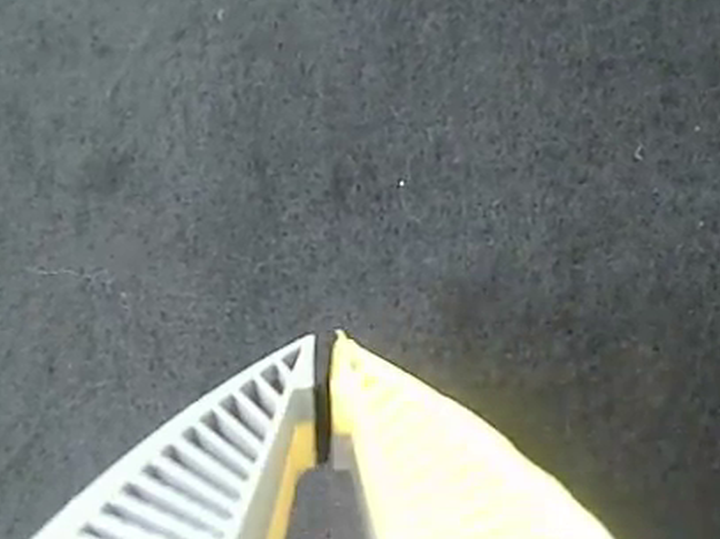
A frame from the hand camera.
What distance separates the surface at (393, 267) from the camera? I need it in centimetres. Depth: 15.1 cm.
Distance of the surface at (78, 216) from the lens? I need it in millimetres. Approximately 175 mm.
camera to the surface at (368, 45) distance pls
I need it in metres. Close to 0.159 m.
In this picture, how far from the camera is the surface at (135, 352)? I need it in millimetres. Roughly 166 mm from the viewpoint.
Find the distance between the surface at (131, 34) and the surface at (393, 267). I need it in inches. That's roughly 3.2 in.
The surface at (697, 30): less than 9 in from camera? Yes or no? yes
